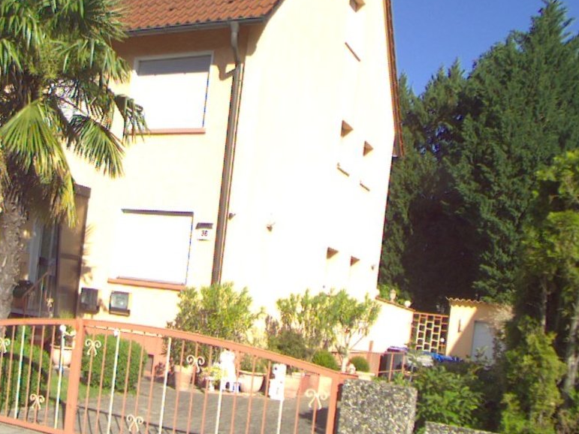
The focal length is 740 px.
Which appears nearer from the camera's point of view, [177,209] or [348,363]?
[177,209]

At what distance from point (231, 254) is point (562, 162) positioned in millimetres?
7449

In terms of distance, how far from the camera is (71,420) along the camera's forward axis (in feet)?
21.3

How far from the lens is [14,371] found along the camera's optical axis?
294 inches

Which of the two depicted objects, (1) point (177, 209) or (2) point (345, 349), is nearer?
(1) point (177, 209)

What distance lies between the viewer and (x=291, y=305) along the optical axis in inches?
521

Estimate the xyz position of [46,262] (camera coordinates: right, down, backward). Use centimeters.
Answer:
(-483, 83, -1427)

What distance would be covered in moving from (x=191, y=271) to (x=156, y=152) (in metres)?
2.24

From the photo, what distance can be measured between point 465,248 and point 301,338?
30058 mm

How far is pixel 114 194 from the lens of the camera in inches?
541

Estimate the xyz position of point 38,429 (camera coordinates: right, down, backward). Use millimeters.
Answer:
(-2348, 1913, -6572)

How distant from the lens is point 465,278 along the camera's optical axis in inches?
1550

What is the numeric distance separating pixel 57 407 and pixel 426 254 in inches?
1310

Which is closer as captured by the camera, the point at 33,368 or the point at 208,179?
the point at 33,368

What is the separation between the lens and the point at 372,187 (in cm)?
1942

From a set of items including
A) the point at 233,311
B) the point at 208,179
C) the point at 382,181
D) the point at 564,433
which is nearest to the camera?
the point at 564,433

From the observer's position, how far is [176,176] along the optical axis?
43.6 feet

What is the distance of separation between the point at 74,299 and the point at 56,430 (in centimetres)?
751

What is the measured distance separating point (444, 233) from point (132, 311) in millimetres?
27898

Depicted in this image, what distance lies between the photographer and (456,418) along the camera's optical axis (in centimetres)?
570

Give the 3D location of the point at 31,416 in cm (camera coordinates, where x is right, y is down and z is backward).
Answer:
(-270, 201, -736)

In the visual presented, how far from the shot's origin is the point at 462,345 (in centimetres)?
2491

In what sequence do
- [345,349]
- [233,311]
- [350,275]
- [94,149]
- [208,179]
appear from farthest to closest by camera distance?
[350,275]
[345,349]
[208,179]
[233,311]
[94,149]
